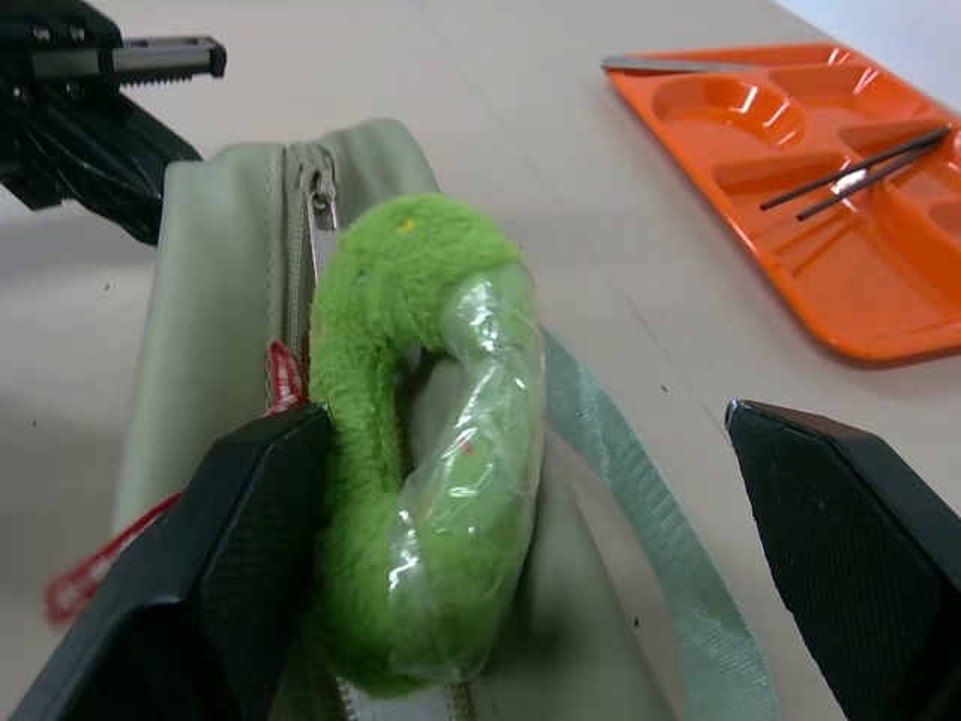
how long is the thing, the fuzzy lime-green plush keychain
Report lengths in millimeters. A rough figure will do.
That's around 76 mm.
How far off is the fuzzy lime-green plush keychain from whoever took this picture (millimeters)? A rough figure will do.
78 mm from the camera.
